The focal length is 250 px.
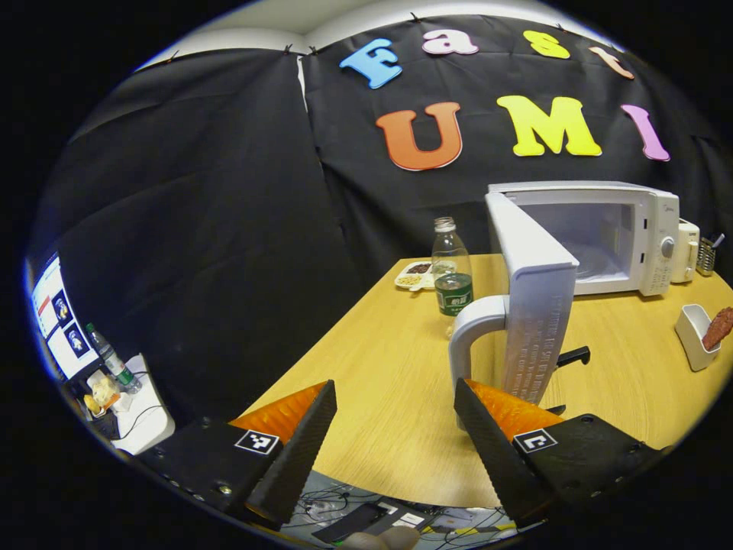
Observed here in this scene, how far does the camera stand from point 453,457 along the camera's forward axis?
173mm

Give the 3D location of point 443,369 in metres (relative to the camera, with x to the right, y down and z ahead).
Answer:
(0.106, 0.153, 0.309)

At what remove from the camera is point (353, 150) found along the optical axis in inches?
30.11

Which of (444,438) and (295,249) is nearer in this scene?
(444,438)

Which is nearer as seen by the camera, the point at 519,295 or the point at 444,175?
the point at 519,295

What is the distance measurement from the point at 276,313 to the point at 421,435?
67.7 cm

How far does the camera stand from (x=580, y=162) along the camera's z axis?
0.482 metres

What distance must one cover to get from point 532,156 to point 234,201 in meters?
0.967

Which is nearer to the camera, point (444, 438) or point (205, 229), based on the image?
point (444, 438)

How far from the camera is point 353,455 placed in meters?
0.209

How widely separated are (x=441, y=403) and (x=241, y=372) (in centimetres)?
74.6

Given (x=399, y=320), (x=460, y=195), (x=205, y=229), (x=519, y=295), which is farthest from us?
(x=460, y=195)

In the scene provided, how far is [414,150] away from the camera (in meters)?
0.711

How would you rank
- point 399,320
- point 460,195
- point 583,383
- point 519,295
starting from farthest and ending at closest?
point 460,195, point 399,320, point 583,383, point 519,295

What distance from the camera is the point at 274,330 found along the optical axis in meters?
0.782

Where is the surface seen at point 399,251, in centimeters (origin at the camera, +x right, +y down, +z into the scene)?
(11.9, -9.6, 87.1)

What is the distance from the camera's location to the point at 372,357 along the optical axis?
0.378 metres

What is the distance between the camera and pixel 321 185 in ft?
2.639

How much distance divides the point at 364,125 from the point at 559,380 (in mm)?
958

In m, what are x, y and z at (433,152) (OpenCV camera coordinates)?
(0.207, -0.465, 0.693)

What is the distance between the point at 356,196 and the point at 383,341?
0.624 meters

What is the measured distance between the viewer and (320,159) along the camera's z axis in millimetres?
796

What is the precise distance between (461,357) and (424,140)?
808 millimetres
